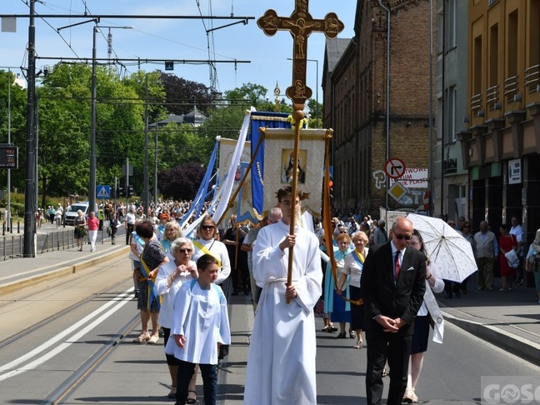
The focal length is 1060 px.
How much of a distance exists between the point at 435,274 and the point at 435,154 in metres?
32.9

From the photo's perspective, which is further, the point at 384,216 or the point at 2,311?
the point at 384,216

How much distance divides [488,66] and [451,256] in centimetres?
1979

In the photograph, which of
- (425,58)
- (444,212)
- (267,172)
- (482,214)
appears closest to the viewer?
(267,172)

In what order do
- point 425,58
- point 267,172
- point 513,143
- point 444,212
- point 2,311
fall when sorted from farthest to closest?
point 425,58 > point 444,212 > point 513,143 > point 2,311 > point 267,172

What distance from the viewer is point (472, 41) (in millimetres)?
33101

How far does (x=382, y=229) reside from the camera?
1141 inches

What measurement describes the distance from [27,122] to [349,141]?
3951 centimetres

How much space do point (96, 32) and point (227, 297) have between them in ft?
74.1

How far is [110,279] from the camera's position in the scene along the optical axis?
94.2 feet

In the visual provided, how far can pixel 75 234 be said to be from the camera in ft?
140

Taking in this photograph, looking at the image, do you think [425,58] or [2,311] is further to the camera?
[425,58]

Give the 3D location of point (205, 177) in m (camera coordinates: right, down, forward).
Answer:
(-1.03, -0.40, 16.83)

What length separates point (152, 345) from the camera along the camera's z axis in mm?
14374

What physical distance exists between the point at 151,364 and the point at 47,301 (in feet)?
31.2

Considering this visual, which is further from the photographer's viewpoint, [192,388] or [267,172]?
[267,172]

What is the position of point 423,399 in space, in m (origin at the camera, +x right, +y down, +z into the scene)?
(1.51, 1.93, 10.36)

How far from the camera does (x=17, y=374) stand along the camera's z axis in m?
11.6

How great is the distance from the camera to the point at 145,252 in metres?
13.5

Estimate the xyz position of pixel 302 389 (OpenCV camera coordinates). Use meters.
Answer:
(0.25, 1.41, 7.98)

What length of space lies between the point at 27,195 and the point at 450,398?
23.6 meters

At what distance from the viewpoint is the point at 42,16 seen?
25764mm

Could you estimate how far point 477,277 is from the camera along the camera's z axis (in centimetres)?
2589
